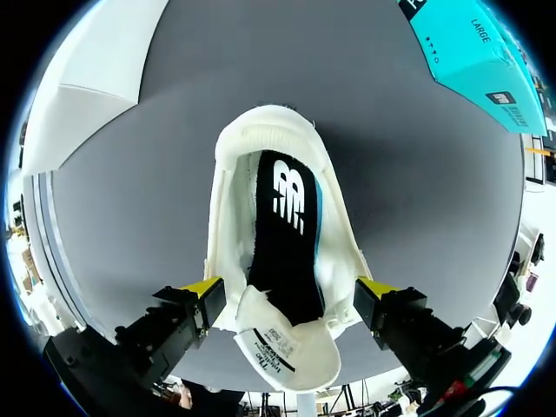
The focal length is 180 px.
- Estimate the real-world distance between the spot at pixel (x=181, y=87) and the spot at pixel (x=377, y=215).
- Somewhere around 274 millimetres.
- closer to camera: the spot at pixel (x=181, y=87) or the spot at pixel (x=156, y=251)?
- Should be the spot at pixel (x=181, y=87).
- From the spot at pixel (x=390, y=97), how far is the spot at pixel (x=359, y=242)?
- 178 millimetres or so.
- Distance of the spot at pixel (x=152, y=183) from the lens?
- Roughly 171 millimetres.
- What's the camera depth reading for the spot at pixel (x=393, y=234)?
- Maybe 200 millimetres.
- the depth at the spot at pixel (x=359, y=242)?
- 201 millimetres or so.
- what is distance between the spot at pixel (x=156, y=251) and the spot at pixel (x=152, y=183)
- About 91 millimetres.
